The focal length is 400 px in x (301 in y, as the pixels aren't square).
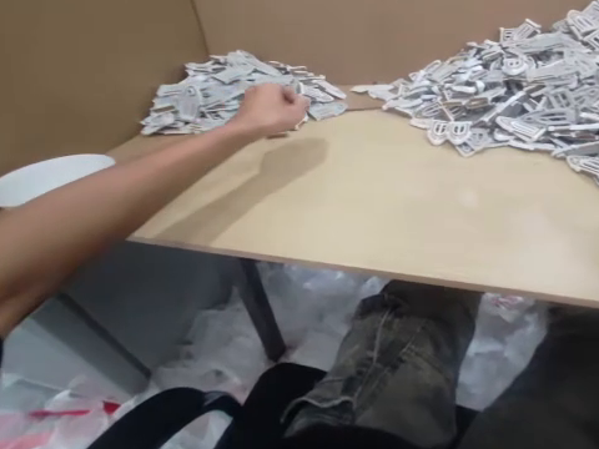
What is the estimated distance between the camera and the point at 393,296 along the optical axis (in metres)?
0.523

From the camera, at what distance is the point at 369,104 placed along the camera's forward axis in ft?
2.330

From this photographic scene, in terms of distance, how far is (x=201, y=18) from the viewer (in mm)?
705

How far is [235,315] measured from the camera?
3.674 feet

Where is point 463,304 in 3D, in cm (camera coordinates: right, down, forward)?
(20.4, 13.1, 51.0)

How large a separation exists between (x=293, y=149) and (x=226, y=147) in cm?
19.8

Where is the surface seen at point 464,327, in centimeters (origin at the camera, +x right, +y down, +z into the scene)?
(20.4, 16.4, 51.1)

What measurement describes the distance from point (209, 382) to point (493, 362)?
0.600 m

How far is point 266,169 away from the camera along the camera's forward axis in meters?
0.567

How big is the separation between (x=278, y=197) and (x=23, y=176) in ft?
0.895

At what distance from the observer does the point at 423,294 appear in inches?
20.07

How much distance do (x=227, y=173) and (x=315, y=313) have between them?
2.222 ft

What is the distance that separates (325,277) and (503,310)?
0.462 metres

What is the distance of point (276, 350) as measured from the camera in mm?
1033

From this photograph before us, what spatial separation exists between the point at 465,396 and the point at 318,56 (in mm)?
966

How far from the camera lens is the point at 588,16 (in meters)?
0.484

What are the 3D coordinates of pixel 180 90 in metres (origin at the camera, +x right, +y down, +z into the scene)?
(-0.194, -0.288, 0.651)

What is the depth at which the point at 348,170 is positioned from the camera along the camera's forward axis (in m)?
0.539
